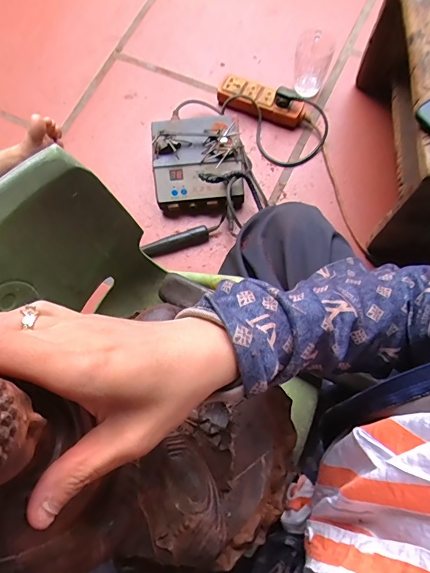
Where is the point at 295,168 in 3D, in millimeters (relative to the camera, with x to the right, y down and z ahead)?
(168, -247, 812)

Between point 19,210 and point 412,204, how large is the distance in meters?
0.528

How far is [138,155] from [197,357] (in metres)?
0.727

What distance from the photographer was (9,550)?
172mm

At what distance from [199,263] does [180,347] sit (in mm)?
571

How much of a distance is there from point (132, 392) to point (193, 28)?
0.977m

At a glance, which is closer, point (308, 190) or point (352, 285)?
point (352, 285)

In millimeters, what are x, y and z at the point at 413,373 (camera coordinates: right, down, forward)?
(132, 58, 258)

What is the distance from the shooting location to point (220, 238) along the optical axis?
0.787 metres

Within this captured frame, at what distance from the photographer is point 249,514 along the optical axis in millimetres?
316

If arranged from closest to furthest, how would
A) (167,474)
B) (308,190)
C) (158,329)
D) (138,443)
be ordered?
(138,443) < (158,329) < (167,474) < (308,190)

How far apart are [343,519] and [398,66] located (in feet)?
2.193

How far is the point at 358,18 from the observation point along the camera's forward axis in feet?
2.609

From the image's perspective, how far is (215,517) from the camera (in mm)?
278

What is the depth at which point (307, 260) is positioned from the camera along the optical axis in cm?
52.4

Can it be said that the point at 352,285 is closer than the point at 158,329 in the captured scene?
No

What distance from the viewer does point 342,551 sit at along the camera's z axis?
267 mm

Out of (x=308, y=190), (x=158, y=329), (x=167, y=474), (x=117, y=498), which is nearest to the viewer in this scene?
(x=158, y=329)

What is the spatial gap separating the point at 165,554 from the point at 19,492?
0.467 ft

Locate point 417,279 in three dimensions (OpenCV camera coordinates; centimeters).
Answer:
(16.2, -0.5, 31.2)

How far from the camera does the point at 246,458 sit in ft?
1.090

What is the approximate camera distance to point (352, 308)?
27.4 centimetres
